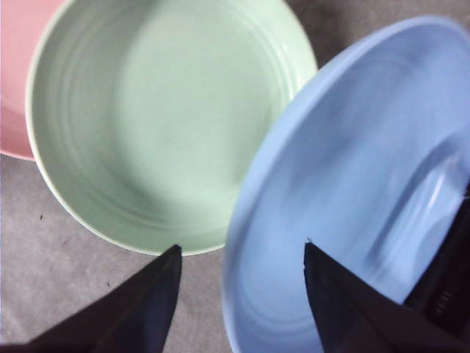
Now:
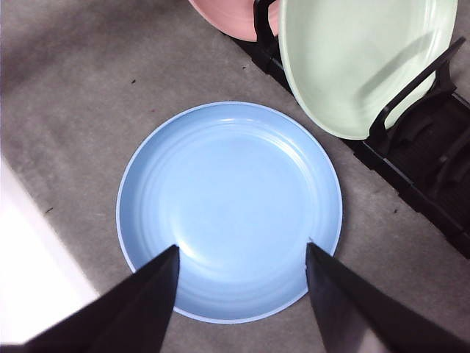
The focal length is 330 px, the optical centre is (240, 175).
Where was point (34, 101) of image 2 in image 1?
out of view
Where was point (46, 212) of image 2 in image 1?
out of view
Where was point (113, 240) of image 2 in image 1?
out of view
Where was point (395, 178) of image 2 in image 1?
hidden
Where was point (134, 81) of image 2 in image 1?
[40, 216]
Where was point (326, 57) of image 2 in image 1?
[171, 171]
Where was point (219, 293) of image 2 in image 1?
out of view
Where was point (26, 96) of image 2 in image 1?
out of view
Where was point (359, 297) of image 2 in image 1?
on the gripper
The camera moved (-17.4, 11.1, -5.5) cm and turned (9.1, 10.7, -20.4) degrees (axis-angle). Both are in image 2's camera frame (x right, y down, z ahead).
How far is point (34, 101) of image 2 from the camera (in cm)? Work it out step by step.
In image 1: out of view, so can't triangulate
Depth by eye ≈ 36.1 cm
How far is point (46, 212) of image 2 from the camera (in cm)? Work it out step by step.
In image 1: out of view, so can't triangulate
Depth by eye ≈ 32.2 cm
